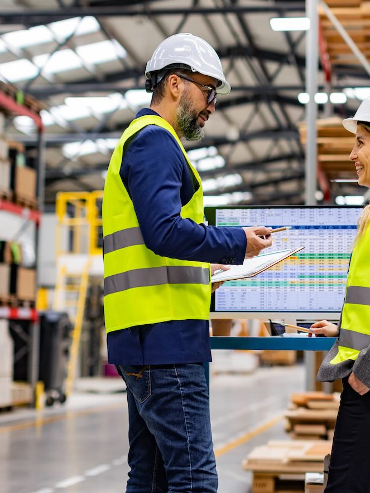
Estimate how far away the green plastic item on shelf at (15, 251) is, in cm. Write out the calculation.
Endpoints: (15, 241), (18, 264)
True span: about 33.1 cm
Span in pixels = sqrt((18 - 15)^2 + (264 - 241)^2) = 23 px
Focal length: about 720 px
Depth = focal length * true span / span in pixels = 720 * 33.1 / 23 = 1036.2 cm
